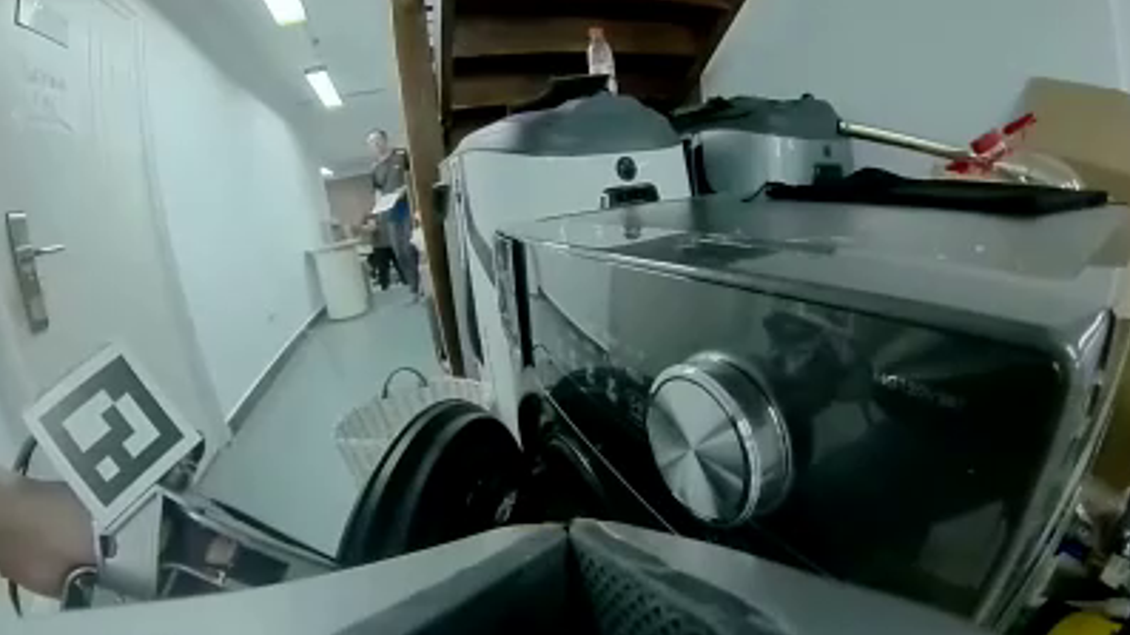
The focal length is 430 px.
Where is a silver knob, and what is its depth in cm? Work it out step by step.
Pixel: (710, 434)
Endpoints: (686, 361), (753, 518)
Size in pixels = √((753 - 686)² + (518 - 361)²) = 171 px
Physical size ≈ 5.9 cm
Depth = focal length × physical size / size in pixels = 430 × 5.9 / 171 = 14.8 cm
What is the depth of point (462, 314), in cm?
120.1
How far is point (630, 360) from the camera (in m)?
0.225
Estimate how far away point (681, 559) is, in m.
0.084
